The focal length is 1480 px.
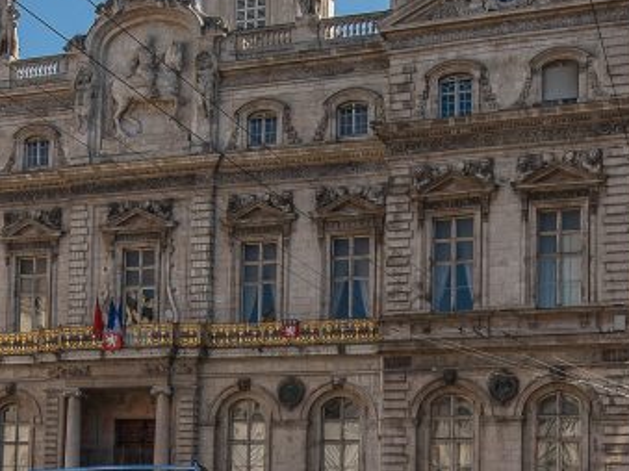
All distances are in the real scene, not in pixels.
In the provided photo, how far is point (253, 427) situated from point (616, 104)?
1417cm

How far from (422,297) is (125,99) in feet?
40.4

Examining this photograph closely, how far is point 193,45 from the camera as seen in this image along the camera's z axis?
154ft

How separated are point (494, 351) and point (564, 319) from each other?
2.10 metres

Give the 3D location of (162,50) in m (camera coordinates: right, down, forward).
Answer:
(-4.86, -5.89, 47.26)

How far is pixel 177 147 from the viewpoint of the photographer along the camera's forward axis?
46590 millimetres

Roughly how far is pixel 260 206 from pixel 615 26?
460 inches

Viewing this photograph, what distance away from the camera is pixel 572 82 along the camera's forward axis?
41295 mm

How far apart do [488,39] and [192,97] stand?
32.5 feet

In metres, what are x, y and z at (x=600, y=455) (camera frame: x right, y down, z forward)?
(7.57, 5.83, 39.20)

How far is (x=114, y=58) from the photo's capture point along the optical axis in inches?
1899

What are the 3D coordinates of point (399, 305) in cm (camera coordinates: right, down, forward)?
(243, 198, 4210)

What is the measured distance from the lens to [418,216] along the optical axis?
42.3 metres

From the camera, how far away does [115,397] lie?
46.8 m

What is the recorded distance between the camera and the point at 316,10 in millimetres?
47436

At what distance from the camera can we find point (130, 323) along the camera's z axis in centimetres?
4536

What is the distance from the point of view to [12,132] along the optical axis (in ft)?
161

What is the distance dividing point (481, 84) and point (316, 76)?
571 centimetres

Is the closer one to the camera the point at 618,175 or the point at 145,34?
the point at 618,175
